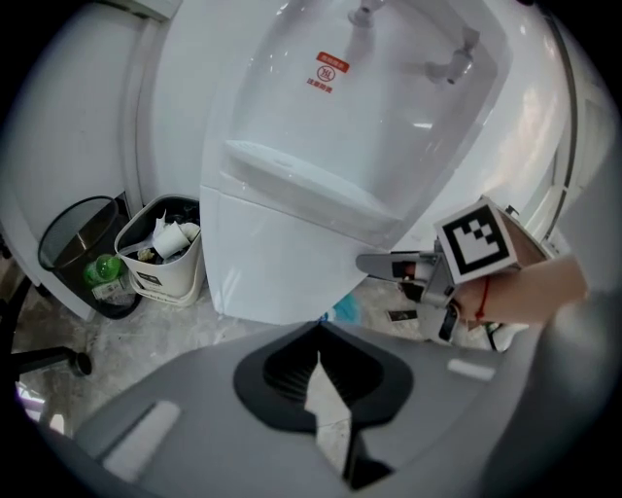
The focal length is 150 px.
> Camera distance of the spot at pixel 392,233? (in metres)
0.208 metres or so.
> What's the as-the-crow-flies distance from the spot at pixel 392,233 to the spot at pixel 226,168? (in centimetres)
Estimated: 23.3 centimetres.
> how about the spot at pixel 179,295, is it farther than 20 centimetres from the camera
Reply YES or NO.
YES
